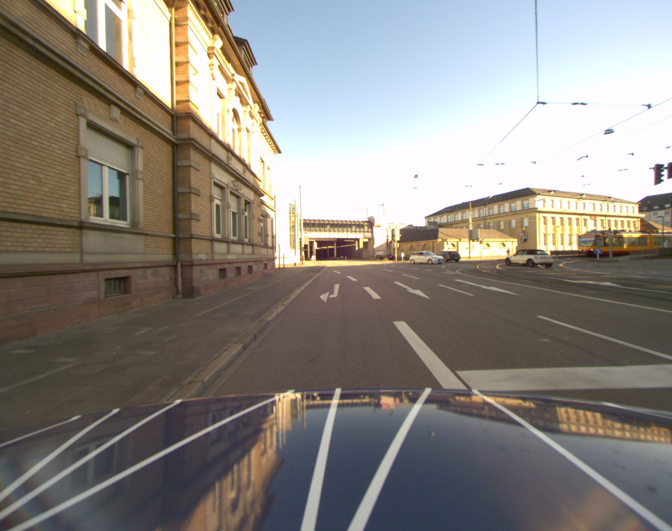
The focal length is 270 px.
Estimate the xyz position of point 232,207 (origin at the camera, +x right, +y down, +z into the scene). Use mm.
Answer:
(-4825, -2701, 12359)

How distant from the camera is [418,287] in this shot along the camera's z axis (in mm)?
11882

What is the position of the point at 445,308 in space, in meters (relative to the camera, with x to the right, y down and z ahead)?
(3.09, 1.21, 7.52)

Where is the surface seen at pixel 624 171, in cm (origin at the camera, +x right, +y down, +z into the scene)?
(1630, -529, 1461)

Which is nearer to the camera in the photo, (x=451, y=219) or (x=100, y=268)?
(x=100, y=268)

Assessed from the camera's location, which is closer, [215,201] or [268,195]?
[215,201]

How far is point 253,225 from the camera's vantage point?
48.2 feet

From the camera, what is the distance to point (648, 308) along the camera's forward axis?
6.74 metres

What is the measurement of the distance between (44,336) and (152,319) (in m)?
1.85

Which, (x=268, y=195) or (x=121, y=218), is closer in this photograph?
(x=121, y=218)

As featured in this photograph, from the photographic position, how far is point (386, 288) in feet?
39.0

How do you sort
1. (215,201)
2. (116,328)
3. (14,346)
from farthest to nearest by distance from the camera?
(215,201)
(116,328)
(14,346)

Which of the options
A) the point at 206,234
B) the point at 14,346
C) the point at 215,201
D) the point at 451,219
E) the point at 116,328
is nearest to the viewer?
the point at 14,346

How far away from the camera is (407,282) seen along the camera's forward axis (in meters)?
13.7

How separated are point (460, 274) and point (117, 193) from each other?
1721 cm

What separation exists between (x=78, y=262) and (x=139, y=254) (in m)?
1.64

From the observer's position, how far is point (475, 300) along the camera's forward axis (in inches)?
337

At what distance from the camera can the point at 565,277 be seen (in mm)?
13674

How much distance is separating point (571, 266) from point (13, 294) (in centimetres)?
3124

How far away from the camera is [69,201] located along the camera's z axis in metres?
5.33

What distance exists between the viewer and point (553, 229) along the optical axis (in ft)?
190

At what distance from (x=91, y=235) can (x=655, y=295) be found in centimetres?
1571

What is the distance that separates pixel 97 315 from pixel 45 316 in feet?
3.11
